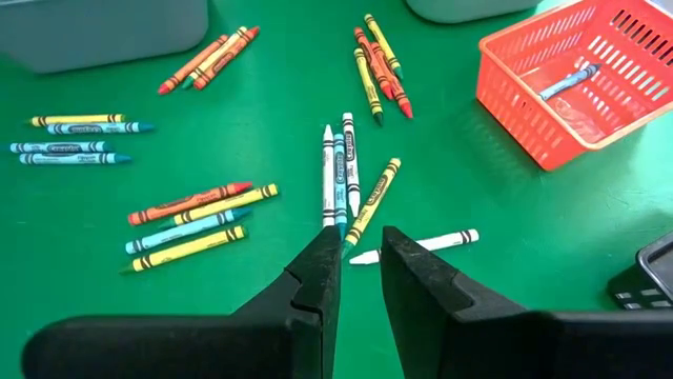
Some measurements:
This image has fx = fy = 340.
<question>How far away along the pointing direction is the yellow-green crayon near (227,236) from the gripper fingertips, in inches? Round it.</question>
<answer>5 inches</answer>
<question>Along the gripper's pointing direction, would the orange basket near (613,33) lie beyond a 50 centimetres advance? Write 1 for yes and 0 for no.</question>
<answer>0</answer>
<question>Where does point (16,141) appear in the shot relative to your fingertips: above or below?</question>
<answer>above</answer>
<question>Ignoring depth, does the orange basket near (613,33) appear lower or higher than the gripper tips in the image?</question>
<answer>higher</answer>
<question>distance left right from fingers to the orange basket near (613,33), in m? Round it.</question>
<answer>0.24 metres to the right</answer>
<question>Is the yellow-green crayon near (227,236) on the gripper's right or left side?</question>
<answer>left</answer>
